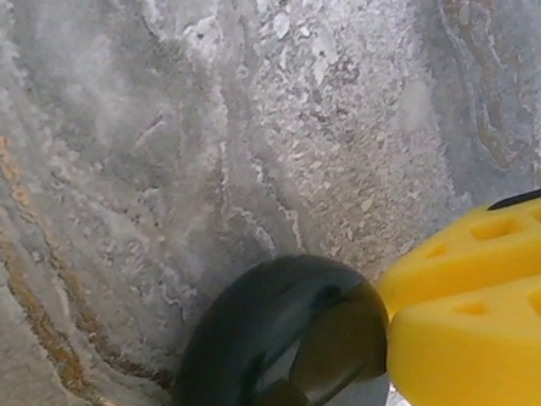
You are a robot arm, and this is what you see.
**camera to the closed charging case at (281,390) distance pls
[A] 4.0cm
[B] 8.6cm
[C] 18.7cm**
[B]

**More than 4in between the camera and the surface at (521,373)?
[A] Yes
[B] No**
[B]

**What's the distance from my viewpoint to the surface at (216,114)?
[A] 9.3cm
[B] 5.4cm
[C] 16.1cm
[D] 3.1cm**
[A]

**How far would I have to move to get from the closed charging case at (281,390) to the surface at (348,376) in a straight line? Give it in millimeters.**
17mm

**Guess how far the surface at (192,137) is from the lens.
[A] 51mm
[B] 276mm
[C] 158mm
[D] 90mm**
[D]

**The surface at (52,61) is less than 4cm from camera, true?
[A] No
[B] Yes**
[A]

